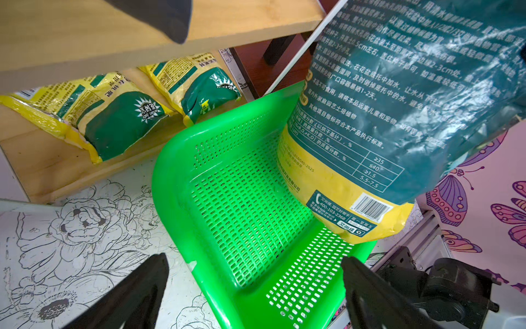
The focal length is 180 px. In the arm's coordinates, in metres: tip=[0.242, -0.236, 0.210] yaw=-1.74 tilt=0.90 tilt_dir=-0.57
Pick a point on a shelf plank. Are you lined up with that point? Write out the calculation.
Shelf plank: at (64, 40)
Going straight down, the gripper lands at: (208, 249)
Gap right in the picture ≈ -0.094 m
Gap up in the picture ≈ 0.087 m
Picture right, in the arm's axes = (cos(yaw), sin(yaw)) = (cos(-1.74), sin(-1.74)) = (-0.168, -0.986)
Picture up, in the arm's axes = (-sin(yaw), cos(yaw)) = (0.986, -0.168)
Move = gap right * picture right + gap up * picture up = -0.094 * (-0.168, -0.986) + 0.087 * (0.986, -0.168) = (0.102, 0.078) m
Target = tip + move = (0.242, -0.236) + (0.102, 0.078) = (0.344, -0.158) m
Length of the move = sqrt(0.102^2 + 0.078^2) = 0.128 m
Lined up (within 0.02 m)? 0.128 >= 0.02, so no
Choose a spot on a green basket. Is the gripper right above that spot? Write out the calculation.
Green basket: at (262, 255)
Going straight down, the gripper lands at: (208, 249)
Gap right in the picture ≈ 0.111 m
Gap up in the picture ≈ -0.020 m
Picture right, in the arm's axes = (cos(yaw), sin(yaw)) = (cos(-1.74), sin(-1.74)) = (-0.168, -0.986)
Picture up, in the arm's axes = (-sin(yaw), cos(yaw)) = (0.986, -0.168)
Move = gap right * picture right + gap up * picture up = 0.111 * (-0.168, -0.986) + (-0.020) * (0.986, -0.168) = (-0.038, -0.106) m
Target = tip + move = (0.242, -0.236) + (-0.038, -0.106) = (0.204, -0.342) m
Length of the move = sqrt((-0.038)^2 + (-0.106)^2) = 0.113 m
Lined up (within 0.02 m)? 0.113 >= 0.02, so no
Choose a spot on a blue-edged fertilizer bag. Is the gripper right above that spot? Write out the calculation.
Blue-edged fertilizer bag: at (411, 93)
Going straight down, the gripper lands at: (208, 249)
Gap right in the picture ≈ 0.123 m
Gap up in the picture ≈ 0.114 m
Picture right, in the arm's axes = (cos(yaw), sin(yaw)) = (cos(-1.74), sin(-1.74)) = (-0.168, -0.986)
Picture up, in the arm's axes = (-sin(yaw), cos(yaw)) = (0.986, -0.168)
Move = gap right * picture right + gap up * picture up = 0.123 * (-0.168, -0.986) + 0.114 * (0.986, -0.168) = (0.092, -0.140) m
Target = tip + move = (0.242, -0.236) + (0.092, -0.140) = (0.334, -0.376) m
Length of the move = sqrt(0.092^2 + (-0.140)^2) = 0.168 m
Lined up (within 0.02 m)? 0.168 >= 0.02, so no
